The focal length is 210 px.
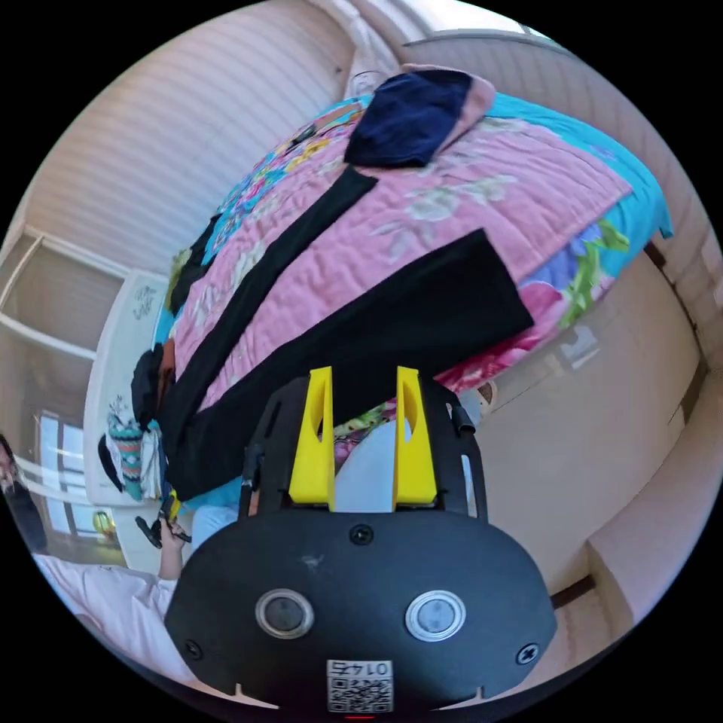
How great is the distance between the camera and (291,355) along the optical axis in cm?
29.6

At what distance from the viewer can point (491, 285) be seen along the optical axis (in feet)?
0.630

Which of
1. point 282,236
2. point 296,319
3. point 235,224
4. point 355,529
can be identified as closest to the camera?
point 355,529

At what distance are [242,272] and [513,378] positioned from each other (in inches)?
36.73

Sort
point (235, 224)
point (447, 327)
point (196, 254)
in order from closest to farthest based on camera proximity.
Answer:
point (447, 327)
point (235, 224)
point (196, 254)

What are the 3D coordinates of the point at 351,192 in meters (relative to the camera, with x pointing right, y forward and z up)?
(-0.023, 0.321, 0.337)

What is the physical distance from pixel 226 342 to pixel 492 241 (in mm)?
539

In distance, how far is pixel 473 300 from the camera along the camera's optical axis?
20.2 centimetres

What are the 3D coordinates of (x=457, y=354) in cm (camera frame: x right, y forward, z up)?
(10.1, 21.4, 1.6)

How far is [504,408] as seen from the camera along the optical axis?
0.637 metres

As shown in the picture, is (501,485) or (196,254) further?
(196,254)

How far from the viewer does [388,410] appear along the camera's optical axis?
274 mm

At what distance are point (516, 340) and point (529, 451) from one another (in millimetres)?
623

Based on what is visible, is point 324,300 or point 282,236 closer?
point 324,300

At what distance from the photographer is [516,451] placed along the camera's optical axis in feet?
1.924

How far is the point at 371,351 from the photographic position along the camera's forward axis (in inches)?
9.73

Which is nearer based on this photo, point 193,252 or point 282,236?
point 282,236

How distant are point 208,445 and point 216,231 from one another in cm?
125.1

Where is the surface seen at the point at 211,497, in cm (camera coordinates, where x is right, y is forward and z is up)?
(-46.1, 47.3, -38.7)

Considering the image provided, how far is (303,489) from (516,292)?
0.831 feet

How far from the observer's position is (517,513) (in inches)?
20.84

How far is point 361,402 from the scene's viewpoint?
0.873ft

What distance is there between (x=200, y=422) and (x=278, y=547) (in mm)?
563
